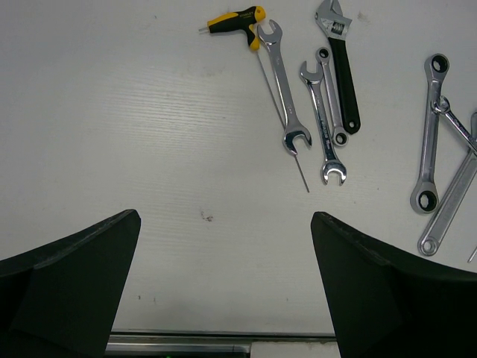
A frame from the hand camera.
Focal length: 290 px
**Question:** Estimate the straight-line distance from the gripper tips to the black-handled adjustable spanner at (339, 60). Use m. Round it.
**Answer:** Around 0.34 m to the black-handled adjustable spanner at (339, 60).

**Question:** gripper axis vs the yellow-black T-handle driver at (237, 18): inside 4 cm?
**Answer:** Yes.

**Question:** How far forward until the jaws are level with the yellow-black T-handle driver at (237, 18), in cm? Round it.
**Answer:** Still 31 cm.

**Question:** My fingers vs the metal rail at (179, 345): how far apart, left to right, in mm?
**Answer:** Estimate: 63 mm left.

